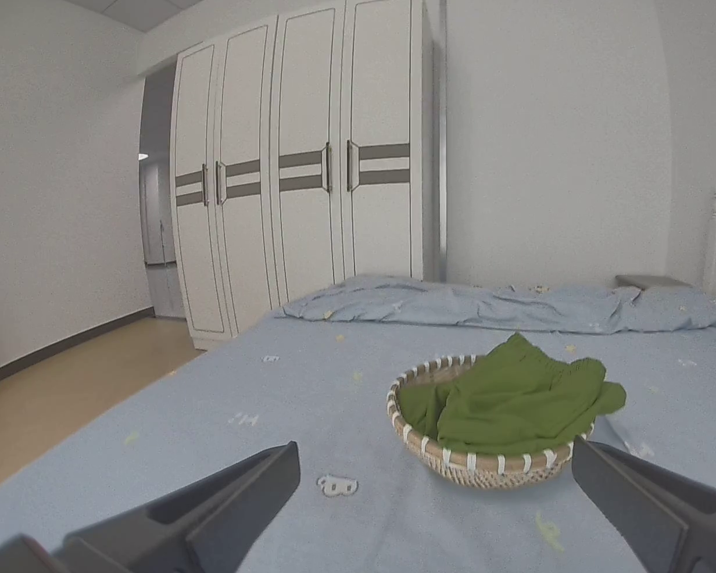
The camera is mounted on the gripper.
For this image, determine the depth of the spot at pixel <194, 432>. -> Approximately 454 millimeters.
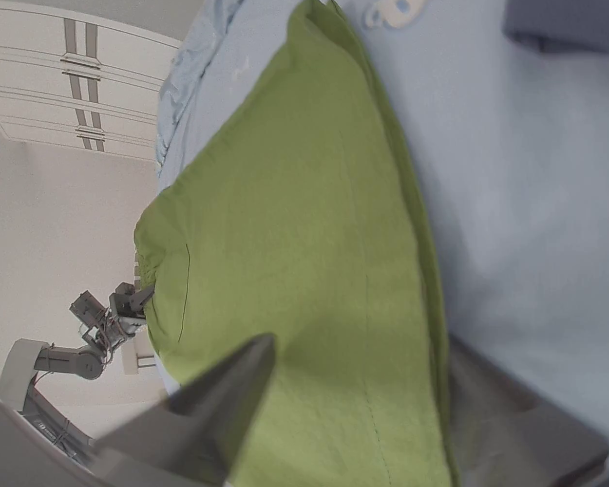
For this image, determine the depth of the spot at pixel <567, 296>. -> Approximately 43 millimeters.
